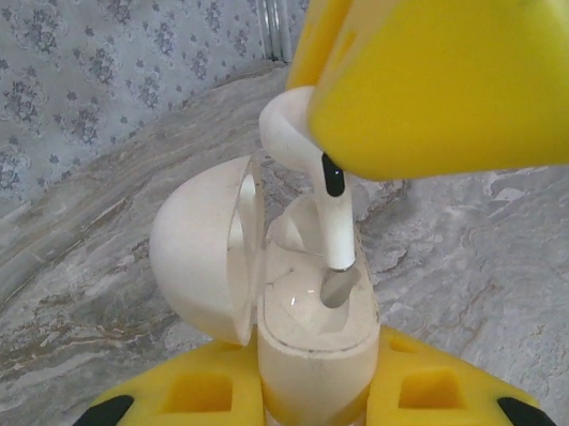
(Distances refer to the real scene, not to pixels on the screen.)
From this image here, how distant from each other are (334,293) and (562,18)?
0.158ft

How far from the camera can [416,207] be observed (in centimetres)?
43.9

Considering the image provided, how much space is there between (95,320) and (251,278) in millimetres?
353

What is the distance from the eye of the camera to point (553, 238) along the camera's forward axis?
1.262 feet

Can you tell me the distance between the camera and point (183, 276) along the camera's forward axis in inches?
2.47

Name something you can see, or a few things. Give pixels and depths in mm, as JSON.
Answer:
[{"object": "white charging case", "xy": [318, 350], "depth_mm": 61}, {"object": "domed lid", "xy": [200, 249], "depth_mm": 62}, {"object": "white earbud", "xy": [337, 233], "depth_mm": 71}]

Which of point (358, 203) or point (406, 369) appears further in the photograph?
point (358, 203)

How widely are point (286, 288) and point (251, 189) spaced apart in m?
0.021

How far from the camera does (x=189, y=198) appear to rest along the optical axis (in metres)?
0.072

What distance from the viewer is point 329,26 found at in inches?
2.75

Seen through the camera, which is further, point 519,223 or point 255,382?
point 519,223

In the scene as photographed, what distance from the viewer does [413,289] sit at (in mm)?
360

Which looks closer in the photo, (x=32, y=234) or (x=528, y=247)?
(x=528, y=247)

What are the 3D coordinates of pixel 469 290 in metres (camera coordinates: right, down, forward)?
(0.158, 0.066, 0.352)

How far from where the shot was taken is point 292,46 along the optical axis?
0.852m

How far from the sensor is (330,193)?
0.067m

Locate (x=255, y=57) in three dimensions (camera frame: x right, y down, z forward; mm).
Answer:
(-58, -314, 839)
